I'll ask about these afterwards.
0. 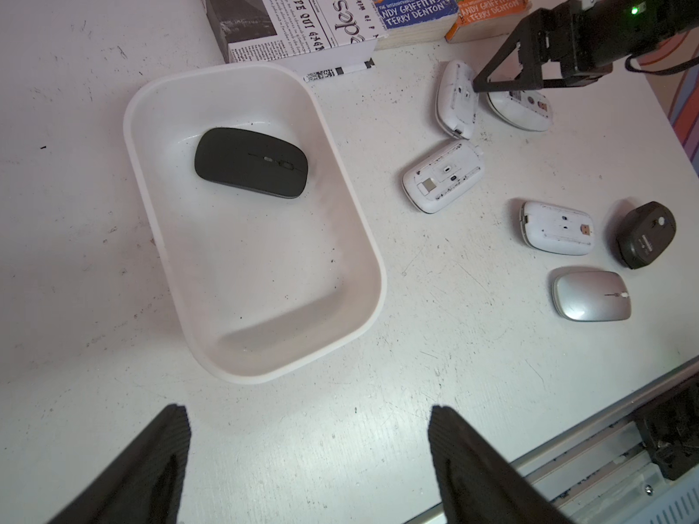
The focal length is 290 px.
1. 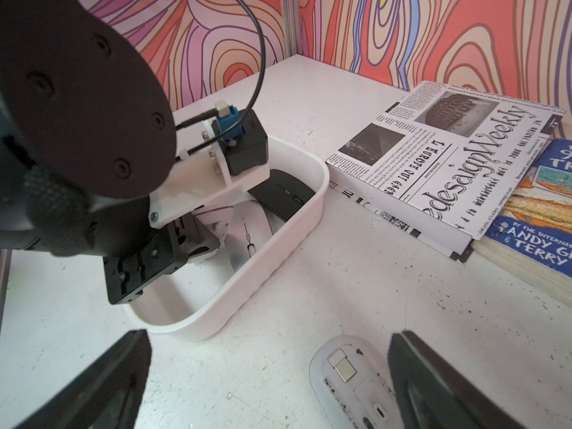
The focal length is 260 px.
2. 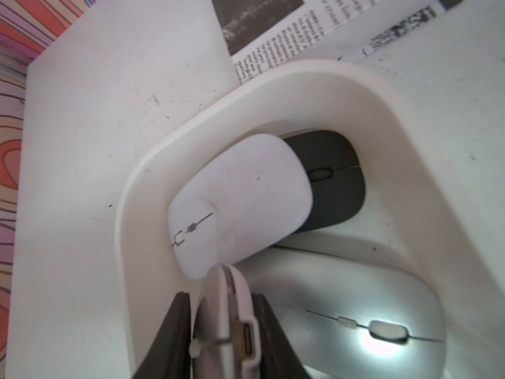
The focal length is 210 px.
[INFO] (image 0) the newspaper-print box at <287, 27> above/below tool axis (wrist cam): Up by 15.2 cm.
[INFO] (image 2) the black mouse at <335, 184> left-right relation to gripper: Right.
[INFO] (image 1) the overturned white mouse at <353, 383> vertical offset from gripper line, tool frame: Down by 13.3 cm.
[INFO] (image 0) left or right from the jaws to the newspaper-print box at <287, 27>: Left.
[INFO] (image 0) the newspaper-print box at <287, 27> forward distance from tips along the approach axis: 32.2 cm.
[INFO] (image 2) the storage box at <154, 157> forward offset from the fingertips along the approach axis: 6.6 cm.
